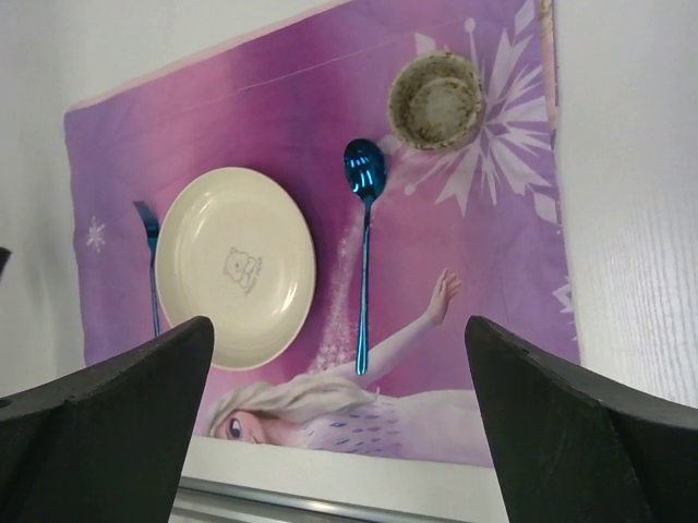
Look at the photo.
* **depth order the spot at pixel x=390, y=166 vs the spot at pixel x=560, y=498 - farther:** spot at pixel x=390, y=166
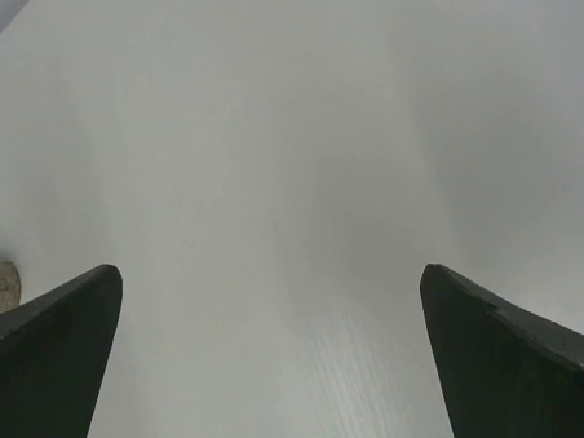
* **depth order the spot at pixel x=51, y=399 vs the spot at pixel x=331, y=359 - farther:** spot at pixel x=331, y=359
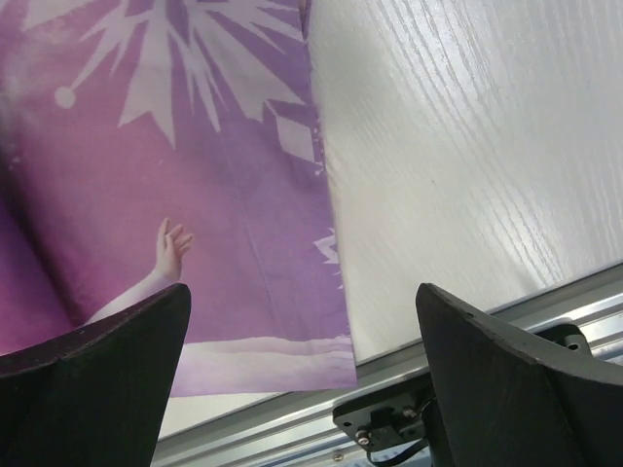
* **depth order the spot at pixel x=453, y=233 vs the spot at pixel x=406, y=422 - farther:** spot at pixel x=406, y=422
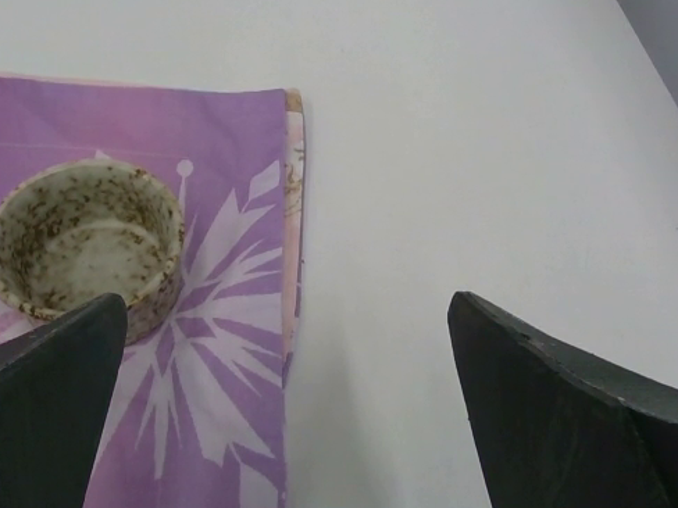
* **depth order the spot at pixel x=246, y=68 vs the spot at pixel x=480, y=349 - farther:** spot at pixel x=246, y=68
